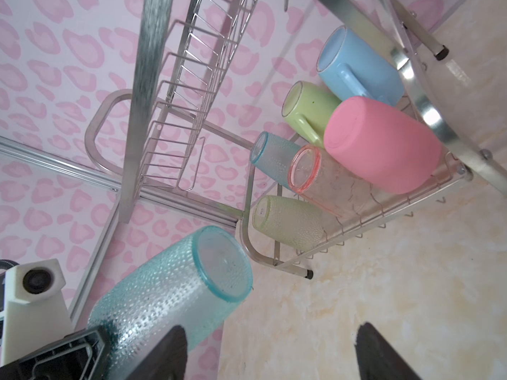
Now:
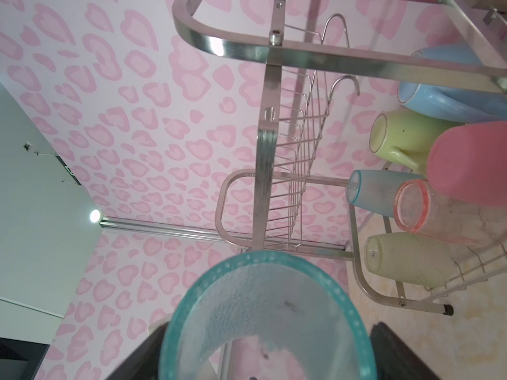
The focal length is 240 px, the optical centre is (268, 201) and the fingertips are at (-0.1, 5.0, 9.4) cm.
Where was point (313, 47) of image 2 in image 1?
out of view
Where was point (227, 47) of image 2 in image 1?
out of view
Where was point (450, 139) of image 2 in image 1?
[350, 105]
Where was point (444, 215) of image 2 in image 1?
[327, 182]
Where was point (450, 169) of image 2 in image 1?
[343, 131]
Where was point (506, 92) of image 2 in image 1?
[398, 70]
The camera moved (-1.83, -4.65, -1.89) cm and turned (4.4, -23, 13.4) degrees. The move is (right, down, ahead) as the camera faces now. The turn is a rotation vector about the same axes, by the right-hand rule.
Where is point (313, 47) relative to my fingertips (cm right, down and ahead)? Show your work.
Match in image 1: out of view, so can't triangulate
Depth ≈ 16.6 cm
Right of the camera ≈ 3.1 cm
Down from the camera ≈ -10.0 cm
From the fingertips = (right, down, depth) − fingertips = (3.1, -10.0, 16.6) − (-0.1, 5.0, 9.4) = (3.2, -15.0, 7.2) cm
Would the fingertips close on that exact spot? no
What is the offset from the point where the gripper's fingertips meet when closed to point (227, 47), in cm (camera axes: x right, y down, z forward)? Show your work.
Match in image 1: out of view, so can't triangulate
Depth ≈ 16.9 cm
Right of the camera ≈ -2.9 cm
Down from the camera ≈ -10.2 cm
From the fingertips = (right, down, depth) − fingertips = (-2.9, -10.2, 16.9) − (-0.1, 5.0, 9.4) = (-2.8, -15.2, 7.5) cm
Would the fingertips close on that exact spot? no
